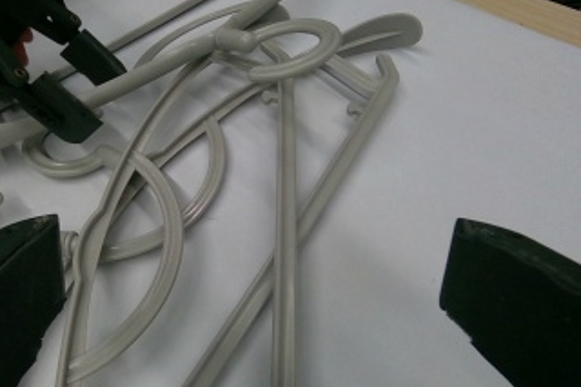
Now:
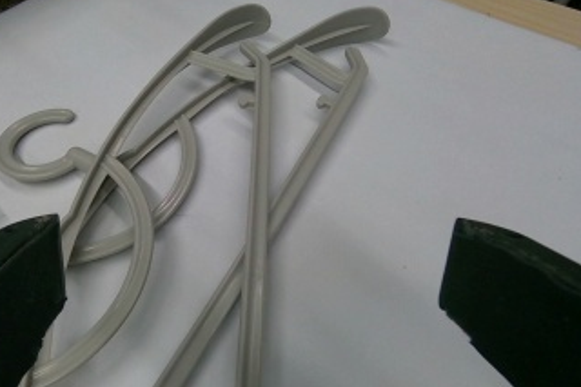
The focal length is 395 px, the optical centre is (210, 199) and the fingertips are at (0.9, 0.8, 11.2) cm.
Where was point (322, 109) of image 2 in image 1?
[352, 116]
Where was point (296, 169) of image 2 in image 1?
[326, 176]
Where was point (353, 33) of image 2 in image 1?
[384, 39]
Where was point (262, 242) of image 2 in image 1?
[292, 246]
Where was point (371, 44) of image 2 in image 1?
[402, 51]
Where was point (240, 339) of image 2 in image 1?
[274, 339]
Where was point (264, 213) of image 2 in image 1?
[292, 216]
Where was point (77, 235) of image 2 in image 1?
[106, 233]
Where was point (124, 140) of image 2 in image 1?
[152, 139]
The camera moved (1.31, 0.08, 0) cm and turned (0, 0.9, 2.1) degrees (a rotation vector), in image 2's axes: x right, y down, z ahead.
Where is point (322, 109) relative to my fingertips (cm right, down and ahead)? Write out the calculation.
In image 1: (352, 116)
Lens distortion: small
Corrected for the turn = (352, 116) rotated by (0, -0.9, -2.1) degrees = (342, 111)
Shift in x = 342 - 322 = 20 px
Pixels from centre = 342 - 210 = 132 px
Depth = (focal length * move right - pixels from centre * move ahead) / shift = (395 * 1.31 - 132 * 0) / 20 = (517.45 - 0) / 20 = 517.45 / 20 = 25.9 cm
Right of the camera = (x - centre x) * depth / focal length = (322 - 210) * 25.9 / 395 = 7.3 cm
Down from the camera = (y - centre y) * depth / focal length = (109 - 199) * 25.9 / 395 = -5.9 cm
From the fingertips = (right, down, depth) - fingertips = (7.3, -5.9, 25.9) - (0.9, 0.8, 11.2) = (6.4, -6.7, 14.7) cm
Would the fingertips close on that exact spot? no
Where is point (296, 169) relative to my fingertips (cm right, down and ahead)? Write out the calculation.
In image 1: (326, 176)
Lens distortion: small
Corrected for the turn = (326, 176) rotated by (0, -0.9, -2.1) degrees = (318, 172)
Shift in x = 318 - 296 = 22 px
Pixels from centre = 318 - 210 = 108 px
Depth = (focal length * move right - pixels from centre * move ahead) / shift = (395 * 1.31 - 108 * 0) / 22 = (517.45 - 0) / 22 = 517.45 / 22 = 23.5 cm
Right of the camera = (x - centre x) * depth / focal length = (296 - 210) * 23.5 / 395 = 5.1 cm
Down from the camera = (y - centre y) * depth / focal length = (169 - 199) * 23.5 / 395 = -1.8 cm
From the fingertips = (right, down, depth) - fingertips = (5.1, -1.8, 23.5) - (0.9, 0.8, 11.2) = (4.2, -2.6, 12.3) cm
Would the fingertips close on that exact spot? no
